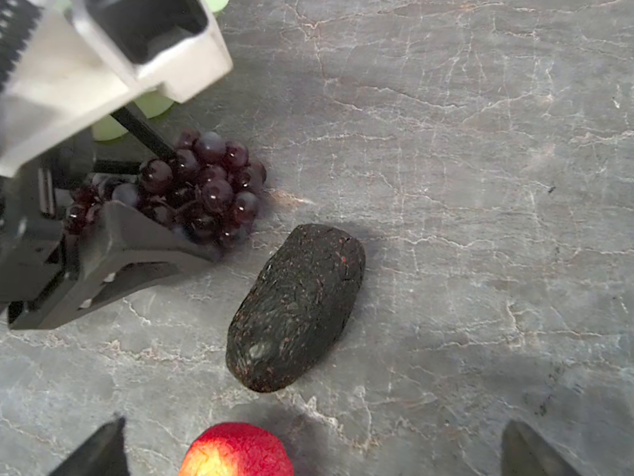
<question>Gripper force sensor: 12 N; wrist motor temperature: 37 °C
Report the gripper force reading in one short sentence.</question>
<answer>The gripper force reading is 12 N.</answer>
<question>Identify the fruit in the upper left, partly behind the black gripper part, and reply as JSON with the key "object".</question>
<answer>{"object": "grapes"}</answer>
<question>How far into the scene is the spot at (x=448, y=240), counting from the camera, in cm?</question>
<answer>25.2</answer>
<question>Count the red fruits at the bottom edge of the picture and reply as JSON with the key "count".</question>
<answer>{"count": 1}</answer>
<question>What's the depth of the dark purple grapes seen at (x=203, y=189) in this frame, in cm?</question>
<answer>24.5</answer>
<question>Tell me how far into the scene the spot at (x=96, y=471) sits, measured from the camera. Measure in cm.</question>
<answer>8.5</answer>
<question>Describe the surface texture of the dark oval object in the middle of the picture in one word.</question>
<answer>Bumpy</answer>
